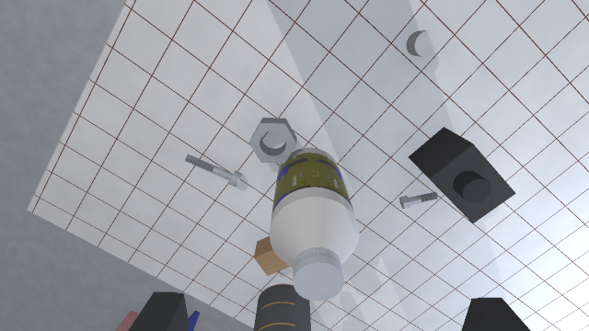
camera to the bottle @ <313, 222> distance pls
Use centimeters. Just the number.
18.7
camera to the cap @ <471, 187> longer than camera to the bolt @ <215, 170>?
No
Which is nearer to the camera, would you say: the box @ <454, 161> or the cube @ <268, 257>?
box
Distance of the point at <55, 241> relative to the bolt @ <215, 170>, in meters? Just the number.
1.688
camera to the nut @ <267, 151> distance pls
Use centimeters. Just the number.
27.8
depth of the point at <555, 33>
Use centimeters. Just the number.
24.7
